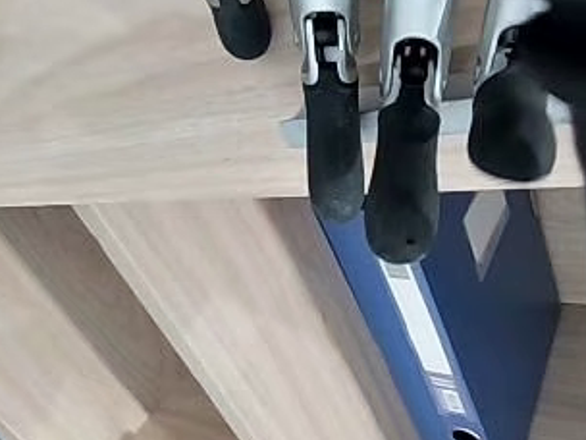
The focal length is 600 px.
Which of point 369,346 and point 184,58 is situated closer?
point 184,58

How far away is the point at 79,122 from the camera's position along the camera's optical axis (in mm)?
259

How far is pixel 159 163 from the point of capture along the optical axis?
0.256 meters

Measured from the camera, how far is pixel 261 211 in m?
0.372

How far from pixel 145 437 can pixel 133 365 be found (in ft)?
0.290

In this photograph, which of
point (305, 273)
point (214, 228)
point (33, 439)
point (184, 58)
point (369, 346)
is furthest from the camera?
point (33, 439)

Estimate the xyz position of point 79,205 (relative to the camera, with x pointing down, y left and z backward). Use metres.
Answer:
(-0.008, 0.100, -0.304)

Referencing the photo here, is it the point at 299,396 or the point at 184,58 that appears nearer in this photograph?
the point at 184,58

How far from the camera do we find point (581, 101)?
60 mm

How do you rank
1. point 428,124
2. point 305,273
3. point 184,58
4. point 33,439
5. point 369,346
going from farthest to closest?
1. point 33,439
2. point 369,346
3. point 305,273
4. point 184,58
5. point 428,124

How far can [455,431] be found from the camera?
0.487m

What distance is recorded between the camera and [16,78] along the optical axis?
0.257 metres

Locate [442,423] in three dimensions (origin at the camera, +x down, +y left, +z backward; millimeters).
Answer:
(166, -123, -489)

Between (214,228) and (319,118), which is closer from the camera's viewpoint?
(319,118)

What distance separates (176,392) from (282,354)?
48.6 cm

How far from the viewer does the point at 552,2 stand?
58 millimetres

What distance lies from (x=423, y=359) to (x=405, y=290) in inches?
2.65

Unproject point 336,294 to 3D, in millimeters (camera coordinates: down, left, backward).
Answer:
(52, -31, -426)

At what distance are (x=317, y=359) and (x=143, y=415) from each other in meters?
0.465

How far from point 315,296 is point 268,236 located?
0.198ft

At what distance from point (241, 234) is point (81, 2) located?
172 millimetres

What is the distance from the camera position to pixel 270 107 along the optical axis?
0.208 m

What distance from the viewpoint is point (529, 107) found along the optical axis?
0.375 ft
